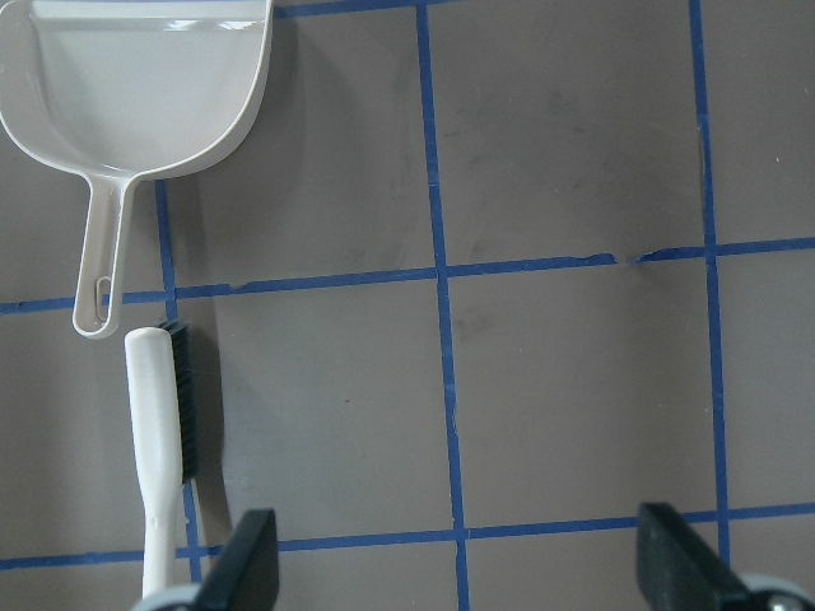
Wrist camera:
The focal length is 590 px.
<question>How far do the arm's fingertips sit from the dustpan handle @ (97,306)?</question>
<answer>40.0 centimeters</answer>
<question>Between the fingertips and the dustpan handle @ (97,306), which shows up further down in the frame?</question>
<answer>The fingertips</answer>
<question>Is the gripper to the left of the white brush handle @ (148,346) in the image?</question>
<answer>Nope</answer>
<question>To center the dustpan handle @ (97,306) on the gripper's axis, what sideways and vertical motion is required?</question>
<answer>25.8 centimeters to the left / 3.0 centimeters up</answer>
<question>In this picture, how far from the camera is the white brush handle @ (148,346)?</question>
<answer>47.5 centimeters</answer>
